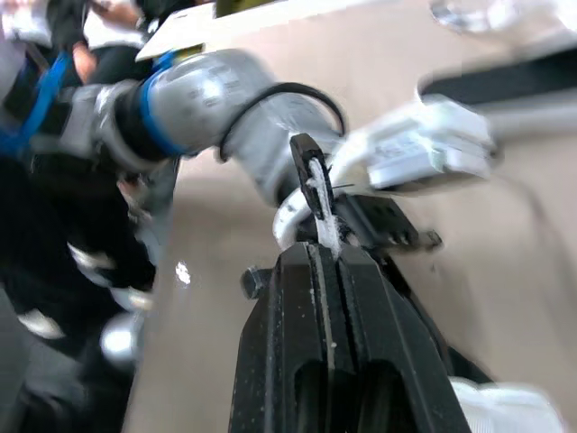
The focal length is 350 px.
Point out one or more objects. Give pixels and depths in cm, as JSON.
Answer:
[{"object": "thin white strap", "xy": [328, 225], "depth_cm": 9.9}]

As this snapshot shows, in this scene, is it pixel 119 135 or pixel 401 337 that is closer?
pixel 401 337

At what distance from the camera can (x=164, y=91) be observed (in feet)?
0.716

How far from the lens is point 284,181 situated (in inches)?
7.89

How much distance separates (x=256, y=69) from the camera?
0.216 meters

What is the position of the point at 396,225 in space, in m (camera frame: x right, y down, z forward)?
(0.048, 0.004, 0.159)

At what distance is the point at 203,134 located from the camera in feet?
0.730

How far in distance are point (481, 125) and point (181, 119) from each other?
0.546ft

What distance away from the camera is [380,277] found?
72 mm

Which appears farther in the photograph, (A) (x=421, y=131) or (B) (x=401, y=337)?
(A) (x=421, y=131)

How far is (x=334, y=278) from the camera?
0.073 metres

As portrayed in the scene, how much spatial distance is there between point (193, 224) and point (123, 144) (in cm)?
7.6

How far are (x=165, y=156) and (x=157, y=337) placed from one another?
0.403 ft

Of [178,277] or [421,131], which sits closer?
[421,131]

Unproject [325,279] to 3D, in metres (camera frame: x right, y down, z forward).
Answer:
(0.007, 0.012, 0.072)

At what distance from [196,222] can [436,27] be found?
0.379 metres

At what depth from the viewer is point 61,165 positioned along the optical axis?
24.6 centimetres

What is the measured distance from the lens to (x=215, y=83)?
20.8 centimetres
